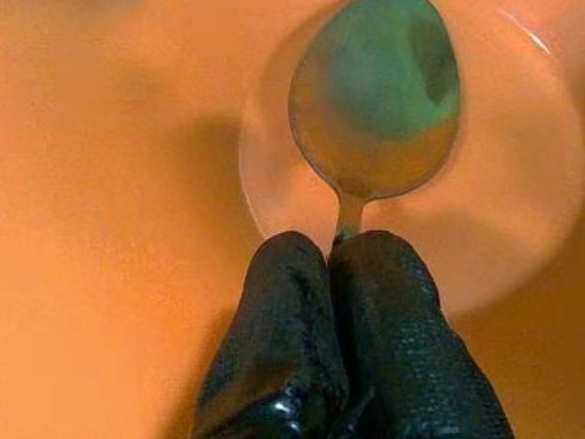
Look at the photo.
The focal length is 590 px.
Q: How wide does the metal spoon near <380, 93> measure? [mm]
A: 43
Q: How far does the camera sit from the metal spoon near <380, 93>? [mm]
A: 135
